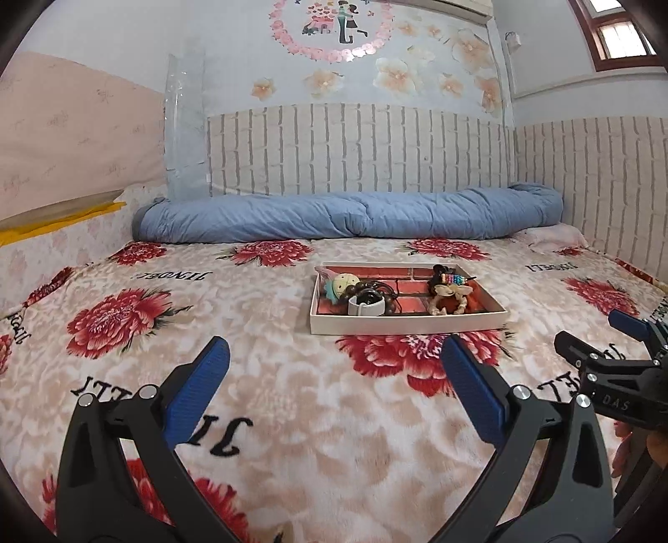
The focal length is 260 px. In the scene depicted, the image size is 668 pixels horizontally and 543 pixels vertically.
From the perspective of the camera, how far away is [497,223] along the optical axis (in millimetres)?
894

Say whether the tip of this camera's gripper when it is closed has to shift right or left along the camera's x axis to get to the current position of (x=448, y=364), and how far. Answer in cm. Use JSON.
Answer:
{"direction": "right", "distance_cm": 5.2}

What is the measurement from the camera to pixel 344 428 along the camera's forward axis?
219 mm

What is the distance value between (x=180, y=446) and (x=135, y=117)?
1.306 metres

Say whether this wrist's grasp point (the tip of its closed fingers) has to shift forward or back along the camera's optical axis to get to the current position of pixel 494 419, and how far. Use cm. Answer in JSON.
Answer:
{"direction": "back", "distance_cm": 7.2}

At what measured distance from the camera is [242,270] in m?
0.635

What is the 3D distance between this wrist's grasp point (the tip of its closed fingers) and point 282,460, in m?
0.154

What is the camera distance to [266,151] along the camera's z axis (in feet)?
3.989

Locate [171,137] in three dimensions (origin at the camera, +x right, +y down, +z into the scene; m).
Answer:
(-0.900, -0.715, 1.094)

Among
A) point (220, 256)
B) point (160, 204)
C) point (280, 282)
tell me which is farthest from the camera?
point (160, 204)

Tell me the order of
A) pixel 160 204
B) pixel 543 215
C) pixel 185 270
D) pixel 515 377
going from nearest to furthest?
pixel 515 377
pixel 185 270
pixel 543 215
pixel 160 204

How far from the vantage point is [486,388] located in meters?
0.069

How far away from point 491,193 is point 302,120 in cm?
98.6

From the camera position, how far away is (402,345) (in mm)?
346

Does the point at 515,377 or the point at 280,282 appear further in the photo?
the point at 280,282

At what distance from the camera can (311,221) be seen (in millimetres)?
909

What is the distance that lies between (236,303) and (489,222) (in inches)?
37.58

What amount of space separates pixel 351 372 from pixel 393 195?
0.889m

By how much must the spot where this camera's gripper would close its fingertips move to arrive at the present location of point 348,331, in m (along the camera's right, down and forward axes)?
(0.022, 0.061, 0.242)

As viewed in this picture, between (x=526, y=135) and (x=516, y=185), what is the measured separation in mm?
372

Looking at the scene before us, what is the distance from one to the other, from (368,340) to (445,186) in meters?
1.236

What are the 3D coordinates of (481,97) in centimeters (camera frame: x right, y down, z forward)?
(88.1, -100.6, 111.3)

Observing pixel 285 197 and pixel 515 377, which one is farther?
pixel 285 197

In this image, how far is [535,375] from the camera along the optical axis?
248 mm

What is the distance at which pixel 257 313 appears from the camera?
16.89 inches

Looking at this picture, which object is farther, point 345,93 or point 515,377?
point 345,93

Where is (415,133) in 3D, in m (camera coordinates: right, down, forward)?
(0.434, -0.709, 1.204)
